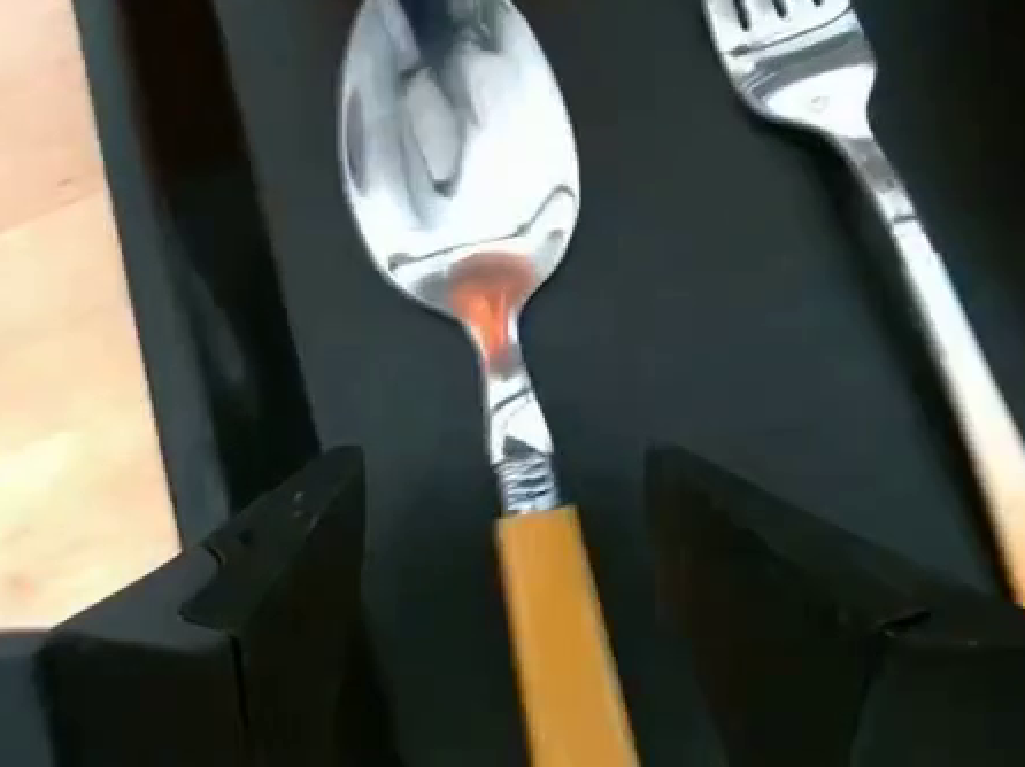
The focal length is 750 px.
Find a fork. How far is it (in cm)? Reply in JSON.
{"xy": [794, 51], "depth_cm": 14.3}
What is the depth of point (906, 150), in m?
0.137
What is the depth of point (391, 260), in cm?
14.6
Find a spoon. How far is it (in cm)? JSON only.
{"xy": [458, 150], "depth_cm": 14.7}
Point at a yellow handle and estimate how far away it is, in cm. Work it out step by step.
Pixel: (580, 735)
Edge pixels: (513, 650), (606, 635)
Size in pixels = sqrt((606 - 513)^2 + (650 - 635)^2) = 94 px
Actual size ≈ 1.6 cm
Depth = focal length * actual size / size in pixels = 750 * 1.6 / 94 = 12.8 cm
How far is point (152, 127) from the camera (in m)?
0.143
